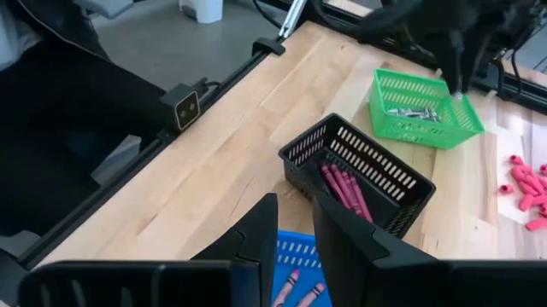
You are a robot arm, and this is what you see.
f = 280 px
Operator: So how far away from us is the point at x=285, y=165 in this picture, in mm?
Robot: 323
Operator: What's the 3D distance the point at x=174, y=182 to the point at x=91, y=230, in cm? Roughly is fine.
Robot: 9
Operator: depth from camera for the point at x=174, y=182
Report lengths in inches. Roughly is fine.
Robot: 13
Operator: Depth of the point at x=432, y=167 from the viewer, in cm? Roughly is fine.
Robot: 41
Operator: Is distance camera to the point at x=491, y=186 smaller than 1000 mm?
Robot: yes
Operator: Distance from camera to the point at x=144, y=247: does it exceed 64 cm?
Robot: no
